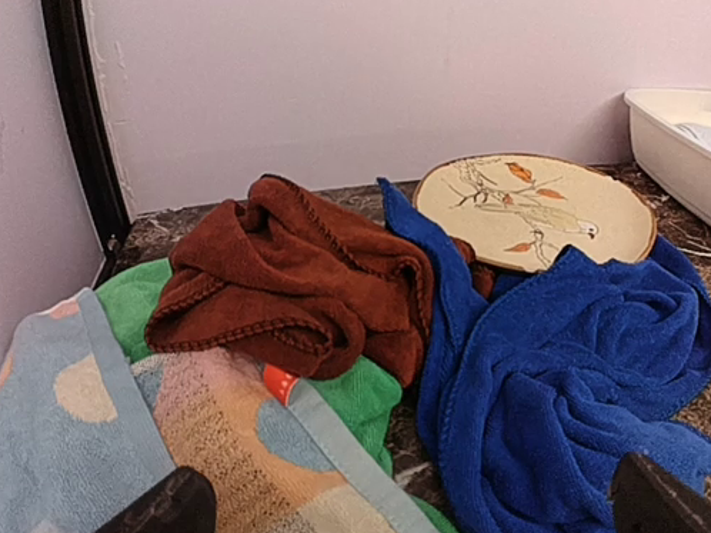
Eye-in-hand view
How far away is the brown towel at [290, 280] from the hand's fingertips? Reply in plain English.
The brown towel at [290, 280] is 0.135 metres away.
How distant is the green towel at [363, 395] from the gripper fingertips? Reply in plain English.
My estimate: 0.122 metres.
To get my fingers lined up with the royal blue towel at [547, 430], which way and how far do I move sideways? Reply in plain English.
Probably 0.052 metres to the right.
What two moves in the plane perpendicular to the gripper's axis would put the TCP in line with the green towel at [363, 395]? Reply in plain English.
Go 0.021 metres to the left and 0.064 metres down.
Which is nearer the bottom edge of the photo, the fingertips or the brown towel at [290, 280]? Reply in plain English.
The fingertips are nearer the bottom of the photo than the brown towel at [290, 280].
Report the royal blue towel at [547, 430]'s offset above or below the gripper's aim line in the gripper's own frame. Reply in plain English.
Shift 0.051 metres down.
